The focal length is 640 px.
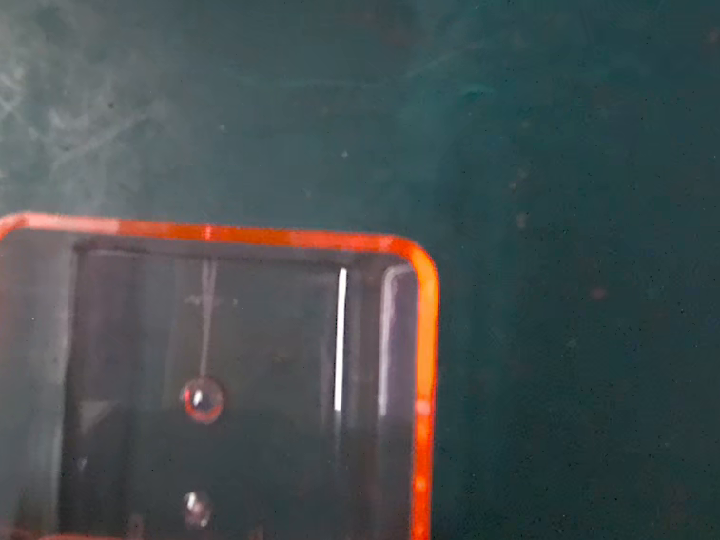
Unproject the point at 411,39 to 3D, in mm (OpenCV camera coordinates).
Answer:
(7, -33, 101)

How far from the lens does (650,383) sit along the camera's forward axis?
4.48 inches

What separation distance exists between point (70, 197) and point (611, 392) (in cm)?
8.6

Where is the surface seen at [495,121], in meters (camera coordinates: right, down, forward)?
(0.019, -0.021, 0.105)

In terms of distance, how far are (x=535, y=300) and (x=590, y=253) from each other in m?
0.010

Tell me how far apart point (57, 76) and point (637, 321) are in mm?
94

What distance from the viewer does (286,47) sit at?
97 mm

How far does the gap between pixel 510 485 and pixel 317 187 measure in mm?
51

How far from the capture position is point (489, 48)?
104 mm

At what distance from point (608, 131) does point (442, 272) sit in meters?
0.031

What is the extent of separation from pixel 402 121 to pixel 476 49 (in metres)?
0.015

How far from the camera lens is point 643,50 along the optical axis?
0.358ft

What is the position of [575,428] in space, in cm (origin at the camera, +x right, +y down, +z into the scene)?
(3.0, 2.1, 11.2)

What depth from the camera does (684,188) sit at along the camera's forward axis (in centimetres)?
11.2

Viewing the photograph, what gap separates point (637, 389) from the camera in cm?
11.4

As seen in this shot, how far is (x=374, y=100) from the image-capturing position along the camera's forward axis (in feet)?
0.331

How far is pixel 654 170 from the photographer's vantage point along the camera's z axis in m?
0.111

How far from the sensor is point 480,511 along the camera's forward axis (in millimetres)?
110
